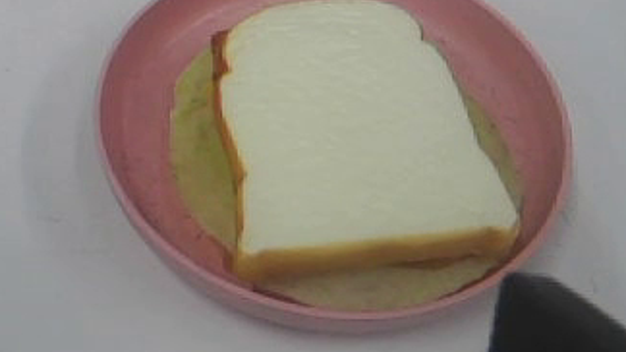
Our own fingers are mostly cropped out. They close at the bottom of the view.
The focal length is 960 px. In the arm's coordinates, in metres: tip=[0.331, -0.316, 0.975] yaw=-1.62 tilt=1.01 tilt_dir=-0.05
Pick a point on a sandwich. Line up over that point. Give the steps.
Sandwich: pixel (362, 138)
Where the gripper would land: below the picture
Error right in the picture: about 0.070 m
Error up in the picture: about 0.173 m
Picture right, in the arm's axes = (cos(yaw), sin(yaw)) = (cos(-1.62), sin(-1.62)) = (-0.049, -0.999)
Picture up, in the arm's axes = (-sin(yaw), cos(yaw)) = (0.999, -0.049)
Move = error right * picture right + error up * picture up = 0.070 * (-0.049, -0.999) + 0.173 * (0.999, -0.049) = (0.169, -0.078) m
New position = tip + move = (0.331, -0.316) + (0.169, -0.078) = (0.500, -0.394) m
Distance to move = sqrt(0.169^2 + (-0.078)^2) = 0.186 m
Lined up before moving (within 0.02 m)? 0.186 >= 0.02, so no
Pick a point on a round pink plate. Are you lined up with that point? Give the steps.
Round pink plate: pixel (147, 88)
Where the gripper would land: below the picture
Error right in the picture: about -0.019 m
Error up in the picture: about 0.228 m
Picture right, in the arm's axes = (cos(yaw), sin(yaw)) = (cos(-1.62), sin(-1.62)) = (-0.049, -0.999)
Picture up, in the arm's axes = (-sin(yaw), cos(yaw)) = (0.999, -0.049)
Move = error right * picture right + error up * picture up = -0.019 * (-0.049, -0.999) + 0.228 * (0.999, -0.049) = (0.229, 0.008) m
New position = tip + move = (0.331, -0.316) + (0.229, 0.008) = (0.560, -0.308) m
Distance to move = sqrt(0.229^2 + 0.008^2) = 0.229 m
Lined up (within 0.02 m)? 0.229 >= 0.02, so no
